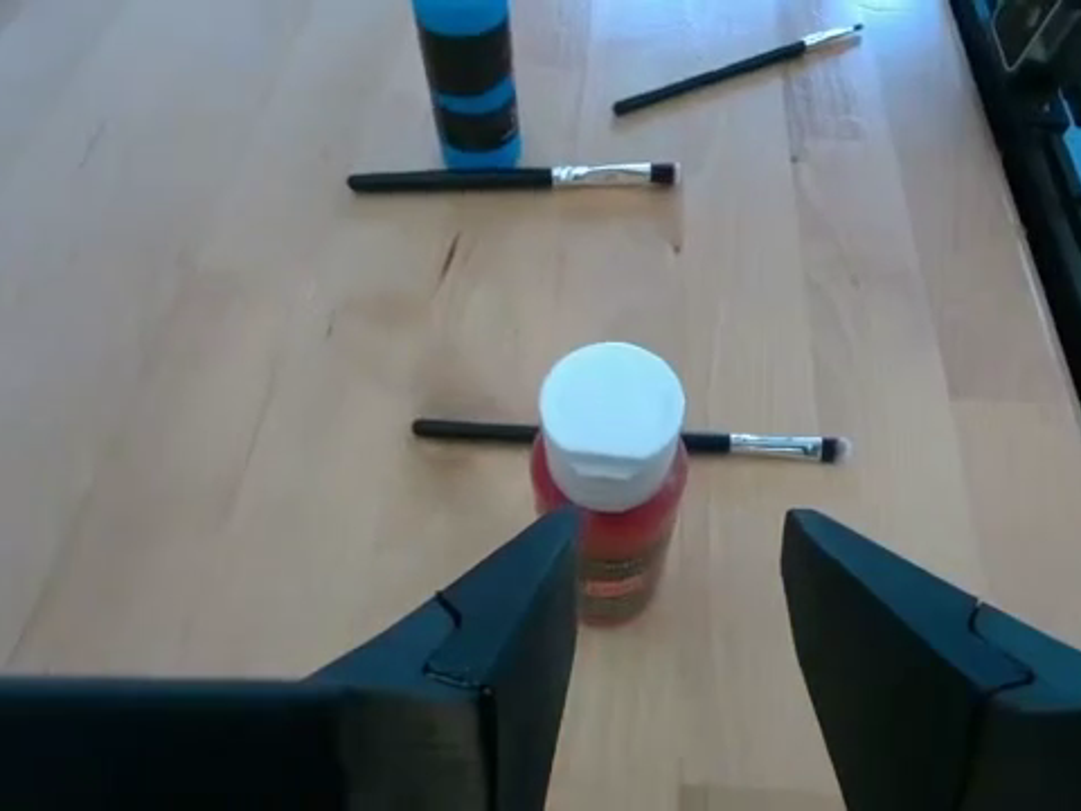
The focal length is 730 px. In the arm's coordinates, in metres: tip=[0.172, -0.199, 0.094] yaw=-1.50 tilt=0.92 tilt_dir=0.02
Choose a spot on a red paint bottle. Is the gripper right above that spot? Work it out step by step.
Red paint bottle: pixel (606, 487)
Spot straight below the gripper: (627, 693)
Offset right in the image: about -0.010 m
Offset up in the image: about 0.018 m
Image right, in the arm's axes = (cos(yaw), sin(yaw)) = (cos(-1.50), sin(-1.50)) = (0.071, -0.997)
Image up, in the arm's axes = (-sin(yaw), cos(yaw)) = (0.997, 0.071)
Move = offset right * image right + offset up * image up = -0.010 * (0.071, -0.997) + 0.018 * (0.997, 0.071) = (0.017, 0.011) m
Target = tip + move = (0.172, -0.199) + (0.017, 0.011) = (0.189, -0.188) m
Length of the move = sqrt(0.017^2 + 0.011^2) = 0.02025 m
Lined up (within 0.02 m)? 0.02025 >= 0.02, so no
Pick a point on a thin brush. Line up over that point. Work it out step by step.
Thin brush: pixel (771, 447)
Spot straight below the gripper: (627, 693)
Offset right in the image: about 0.048 m
Offset up in the image: about 0.077 m
Image right, in the arm's axes = (cos(yaw), sin(yaw)) = (cos(-1.50), sin(-1.50)) = (0.071, -0.997)
Image up, in the arm's axes = (-sin(yaw), cos(yaw)) = (0.997, 0.071)
Move = offset right * image right + offset up * image up = 0.048 * (0.071, -0.997) + 0.077 * (0.997, 0.071) = (0.080, -0.042) m
Target = tip + move = (0.172, -0.199) + (0.080, -0.042) = (0.252, -0.241) m
Length of the move = sqrt(0.080^2 + (-0.042)^2) = 0.090 m
Lined up before the move (within 0.02 m)? 0.090 >= 0.02, so no
